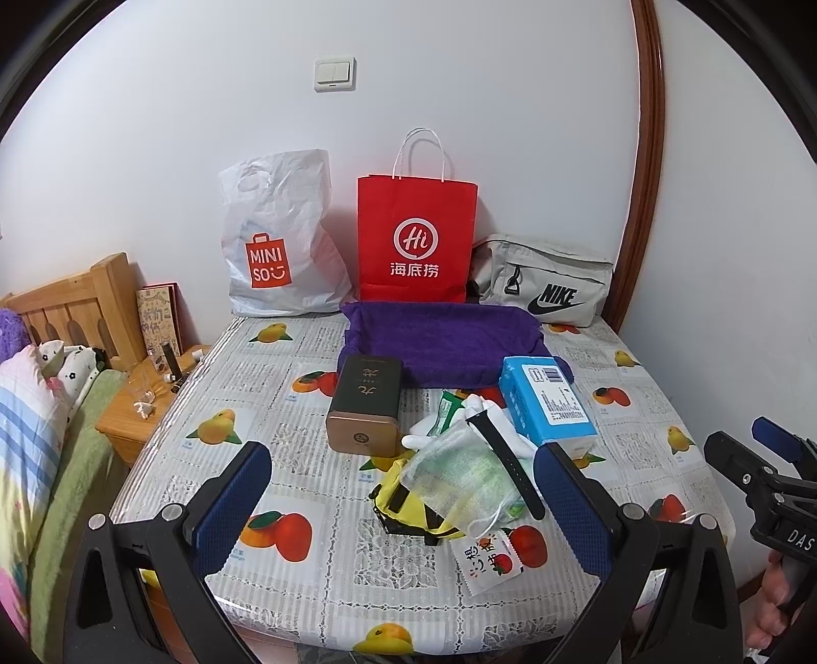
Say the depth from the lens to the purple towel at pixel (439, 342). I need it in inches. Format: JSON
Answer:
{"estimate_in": 22.3}
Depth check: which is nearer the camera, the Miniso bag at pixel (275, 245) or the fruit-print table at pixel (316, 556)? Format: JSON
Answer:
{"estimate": "fruit-print table"}
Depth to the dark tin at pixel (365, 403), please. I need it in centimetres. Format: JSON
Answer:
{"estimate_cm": 35.0}
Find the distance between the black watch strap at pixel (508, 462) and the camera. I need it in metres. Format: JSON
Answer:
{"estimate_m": 0.295}
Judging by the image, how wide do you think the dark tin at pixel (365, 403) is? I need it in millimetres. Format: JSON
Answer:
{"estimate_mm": 78}
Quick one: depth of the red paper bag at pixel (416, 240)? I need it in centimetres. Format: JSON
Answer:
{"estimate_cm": 58.2}
